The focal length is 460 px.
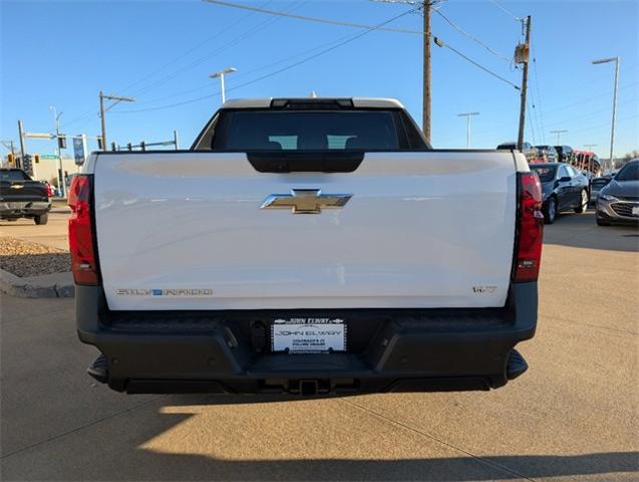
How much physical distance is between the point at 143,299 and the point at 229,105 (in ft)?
6.82

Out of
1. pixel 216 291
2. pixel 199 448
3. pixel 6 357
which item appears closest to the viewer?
pixel 216 291

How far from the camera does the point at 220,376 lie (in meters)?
2.25

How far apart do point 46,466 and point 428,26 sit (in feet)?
63.1

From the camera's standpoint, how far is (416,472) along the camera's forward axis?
99.9 inches

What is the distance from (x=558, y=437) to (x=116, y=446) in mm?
2754

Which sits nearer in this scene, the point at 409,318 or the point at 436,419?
the point at 409,318

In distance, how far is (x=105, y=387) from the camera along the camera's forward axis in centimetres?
366

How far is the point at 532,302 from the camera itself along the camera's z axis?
231 cm

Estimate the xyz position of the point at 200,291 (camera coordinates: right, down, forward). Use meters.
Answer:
(-0.60, 0.26, 2.30)

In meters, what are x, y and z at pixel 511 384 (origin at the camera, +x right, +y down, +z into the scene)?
(1.50, 1.12, 3.57)

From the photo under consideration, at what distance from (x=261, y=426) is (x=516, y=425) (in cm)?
168

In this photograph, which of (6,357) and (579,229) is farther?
(579,229)

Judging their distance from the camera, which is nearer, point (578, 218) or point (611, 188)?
point (611, 188)

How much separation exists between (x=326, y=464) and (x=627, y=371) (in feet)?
9.07

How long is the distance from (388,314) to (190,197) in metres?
1.16

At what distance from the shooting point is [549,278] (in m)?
7.06

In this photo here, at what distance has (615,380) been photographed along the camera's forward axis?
11.8ft

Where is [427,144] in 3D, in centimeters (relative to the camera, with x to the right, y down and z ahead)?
(90, -81, 380)

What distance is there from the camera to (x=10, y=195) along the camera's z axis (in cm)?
1641

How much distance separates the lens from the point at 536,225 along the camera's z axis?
7.48 ft

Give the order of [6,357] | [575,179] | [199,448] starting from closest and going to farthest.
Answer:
[199,448], [6,357], [575,179]

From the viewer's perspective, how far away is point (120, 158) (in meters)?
2.25
